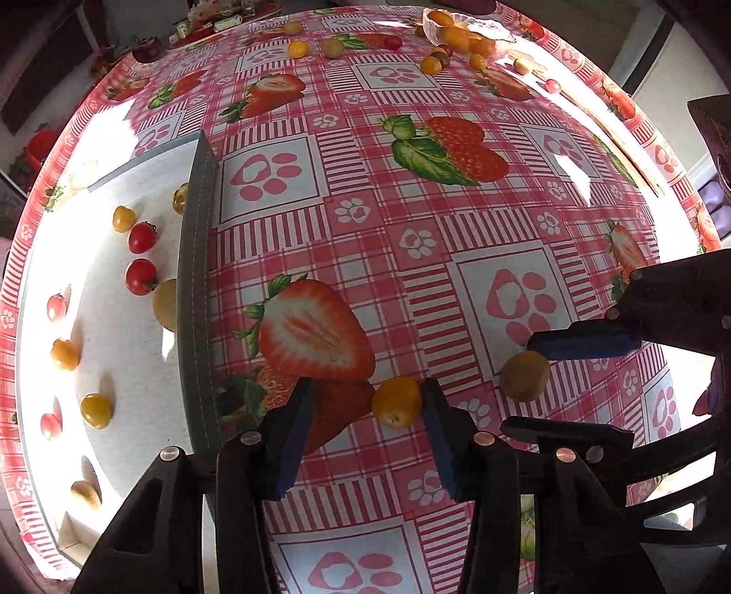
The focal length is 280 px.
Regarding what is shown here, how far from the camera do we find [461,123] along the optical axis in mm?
179

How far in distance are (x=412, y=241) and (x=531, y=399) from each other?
100 millimetres

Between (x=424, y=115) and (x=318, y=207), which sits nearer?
(x=318, y=207)

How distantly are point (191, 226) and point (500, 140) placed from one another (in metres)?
0.22

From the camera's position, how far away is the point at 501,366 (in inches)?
5.05

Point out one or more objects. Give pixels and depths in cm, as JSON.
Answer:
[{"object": "grey-edged tray", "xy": [196, 292], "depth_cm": 11.5}, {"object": "yellow cherry tomato", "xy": [397, 402], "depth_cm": 11.0}, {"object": "duller olive-yellow tomato", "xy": [524, 375], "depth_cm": 11.0}, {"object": "tablecloth", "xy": [456, 255], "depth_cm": 14.4}]

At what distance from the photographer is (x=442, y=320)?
134 mm

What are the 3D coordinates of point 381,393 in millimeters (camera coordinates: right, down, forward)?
(5, 34, 115)

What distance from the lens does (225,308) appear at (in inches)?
5.22

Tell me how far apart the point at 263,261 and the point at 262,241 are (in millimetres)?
13

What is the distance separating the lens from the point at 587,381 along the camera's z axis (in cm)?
12.6

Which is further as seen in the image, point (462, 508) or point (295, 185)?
point (295, 185)

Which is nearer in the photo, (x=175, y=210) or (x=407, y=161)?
(x=175, y=210)

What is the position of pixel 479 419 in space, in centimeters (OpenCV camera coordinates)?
(5.3, 5.2, 12.1)

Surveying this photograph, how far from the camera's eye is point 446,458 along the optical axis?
0.253ft

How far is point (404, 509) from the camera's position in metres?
0.11

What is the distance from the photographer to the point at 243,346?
0.419 ft

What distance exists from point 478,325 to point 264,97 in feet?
0.83
